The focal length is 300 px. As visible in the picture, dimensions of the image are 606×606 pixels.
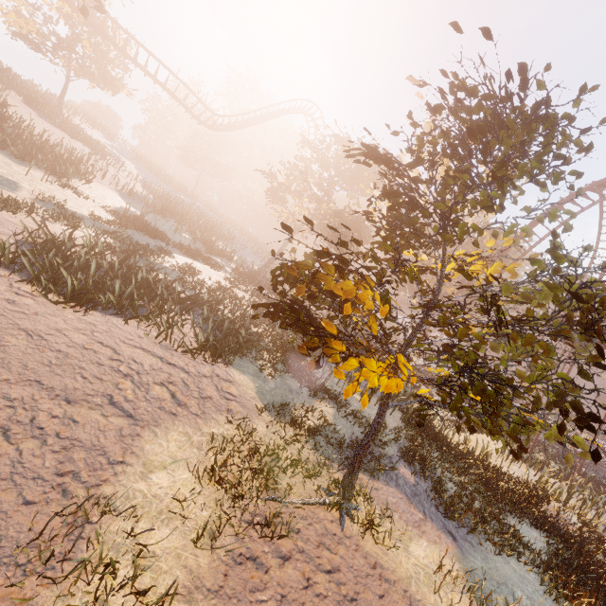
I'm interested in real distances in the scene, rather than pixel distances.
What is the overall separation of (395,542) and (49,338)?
7578 mm

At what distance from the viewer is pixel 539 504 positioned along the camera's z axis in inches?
464

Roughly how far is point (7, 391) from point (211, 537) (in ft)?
12.1

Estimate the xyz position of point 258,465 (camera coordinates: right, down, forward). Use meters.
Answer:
(-0.89, 3.20, 5.97)

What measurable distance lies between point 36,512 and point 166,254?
47.0 feet

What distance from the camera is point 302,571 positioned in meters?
4.51

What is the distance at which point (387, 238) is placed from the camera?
16.9 ft

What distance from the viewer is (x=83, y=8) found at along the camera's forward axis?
13297mm

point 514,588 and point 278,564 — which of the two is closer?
point 278,564

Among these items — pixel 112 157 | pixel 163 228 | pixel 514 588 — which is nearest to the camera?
pixel 514 588

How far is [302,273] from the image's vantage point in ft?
16.7

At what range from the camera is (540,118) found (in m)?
3.95

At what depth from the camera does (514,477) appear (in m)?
13.6

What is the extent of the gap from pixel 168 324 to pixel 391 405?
22.1ft

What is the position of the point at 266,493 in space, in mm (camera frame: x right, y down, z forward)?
(-677, 3544, 5629)

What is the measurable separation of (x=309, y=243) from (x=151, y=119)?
35867 mm

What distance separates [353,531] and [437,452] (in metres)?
7.10

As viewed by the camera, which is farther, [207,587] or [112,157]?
[112,157]

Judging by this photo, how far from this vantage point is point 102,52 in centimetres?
2478

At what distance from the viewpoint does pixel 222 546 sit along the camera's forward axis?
4.12 metres

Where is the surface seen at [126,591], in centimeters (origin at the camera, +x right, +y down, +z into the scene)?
(-195, 318, 335)

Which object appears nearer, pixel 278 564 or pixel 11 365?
pixel 278 564

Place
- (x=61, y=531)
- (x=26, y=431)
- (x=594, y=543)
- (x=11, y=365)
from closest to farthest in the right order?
(x=61, y=531) < (x=26, y=431) < (x=11, y=365) < (x=594, y=543)
